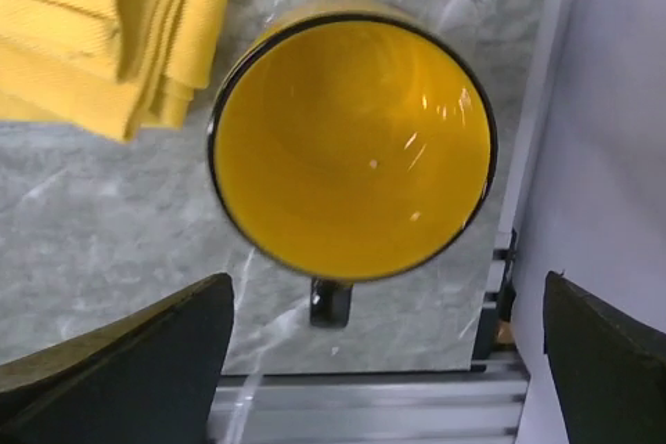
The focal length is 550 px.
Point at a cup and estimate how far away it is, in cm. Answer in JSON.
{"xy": [355, 144], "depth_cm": 23.1}
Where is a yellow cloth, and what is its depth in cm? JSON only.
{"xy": [133, 76], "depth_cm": 19.1}
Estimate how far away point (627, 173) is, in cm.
23.1
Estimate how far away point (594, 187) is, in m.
0.255
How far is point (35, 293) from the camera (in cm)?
26.5
